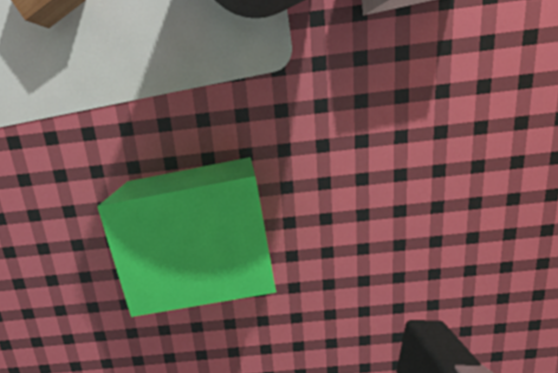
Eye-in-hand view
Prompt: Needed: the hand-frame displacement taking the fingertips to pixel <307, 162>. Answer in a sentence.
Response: In the end effector's own frame, reaching pixel <307, 162> takes a move of 2.0 inches to the right, 1.0 inches up and 4.7 inches forward.

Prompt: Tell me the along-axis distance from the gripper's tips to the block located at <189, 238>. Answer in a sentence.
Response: Counting only the direction the gripper points, the block located at <189, 238> is ahead of the jaw tips by 2.7 inches.

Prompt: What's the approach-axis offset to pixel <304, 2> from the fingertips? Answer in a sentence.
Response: Moving straight along its axis, the tool tip reaches the level of pixel <304, 2> after 4.7 inches.

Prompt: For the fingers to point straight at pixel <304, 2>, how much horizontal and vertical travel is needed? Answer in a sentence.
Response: Relative to where the gripper currently aims, pixel <304, 2> lies 1.7 inches to the right and 3.9 inches up.

